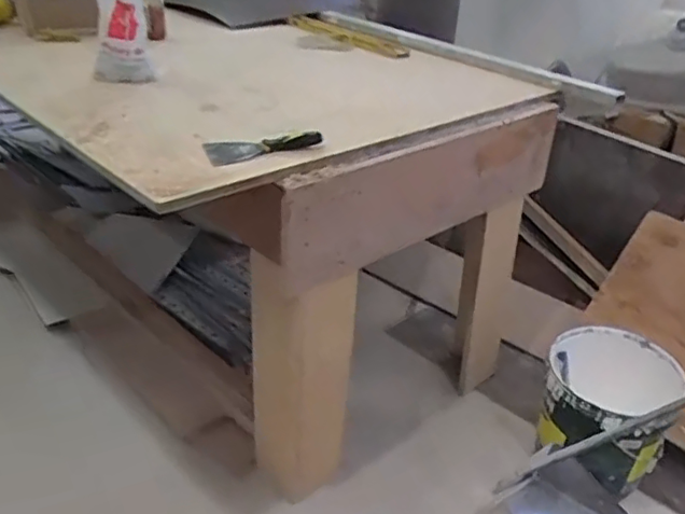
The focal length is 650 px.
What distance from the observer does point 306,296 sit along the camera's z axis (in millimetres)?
1165

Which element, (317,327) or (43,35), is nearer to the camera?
(317,327)

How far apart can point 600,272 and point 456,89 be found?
0.974 meters

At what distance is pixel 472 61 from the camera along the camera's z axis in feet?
5.438

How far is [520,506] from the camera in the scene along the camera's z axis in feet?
2.836

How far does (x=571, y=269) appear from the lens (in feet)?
6.859

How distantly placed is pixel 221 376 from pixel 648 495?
3.572ft

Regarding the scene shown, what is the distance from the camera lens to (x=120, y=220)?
215.9 centimetres

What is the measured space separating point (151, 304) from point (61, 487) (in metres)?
0.509

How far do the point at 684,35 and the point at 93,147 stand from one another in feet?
5.995

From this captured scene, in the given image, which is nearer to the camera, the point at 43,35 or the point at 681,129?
the point at 43,35

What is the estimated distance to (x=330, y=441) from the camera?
1535mm

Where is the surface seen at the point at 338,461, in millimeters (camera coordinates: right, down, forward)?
(-8, 499, 1576)

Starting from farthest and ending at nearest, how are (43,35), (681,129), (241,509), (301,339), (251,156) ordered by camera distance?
(681,129), (43,35), (241,509), (301,339), (251,156)

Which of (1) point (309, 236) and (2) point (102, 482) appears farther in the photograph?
(2) point (102, 482)

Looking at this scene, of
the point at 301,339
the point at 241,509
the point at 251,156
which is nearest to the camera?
the point at 251,156

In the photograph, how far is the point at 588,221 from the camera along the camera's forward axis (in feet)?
6.961

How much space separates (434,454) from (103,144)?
106.1 cm

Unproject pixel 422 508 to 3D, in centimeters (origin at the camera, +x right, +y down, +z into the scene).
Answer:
(18.2, 56.9, 145.5)

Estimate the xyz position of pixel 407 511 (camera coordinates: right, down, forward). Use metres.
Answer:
(0.147, 0.572, 1.447)

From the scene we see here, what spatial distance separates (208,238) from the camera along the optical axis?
2.284 metres

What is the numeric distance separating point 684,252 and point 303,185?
126.5 cm

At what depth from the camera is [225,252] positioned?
226.4 centimetres
